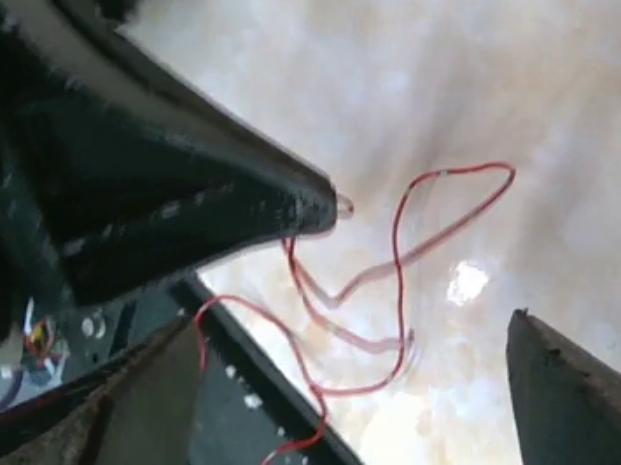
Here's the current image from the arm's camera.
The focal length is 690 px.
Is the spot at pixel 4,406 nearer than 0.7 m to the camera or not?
yes
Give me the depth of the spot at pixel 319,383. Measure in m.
Roughly 0.270 m.
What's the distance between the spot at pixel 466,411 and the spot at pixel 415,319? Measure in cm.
Just about 3.5 cm.
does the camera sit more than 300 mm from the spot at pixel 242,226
no
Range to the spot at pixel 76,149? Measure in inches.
6.7 in.
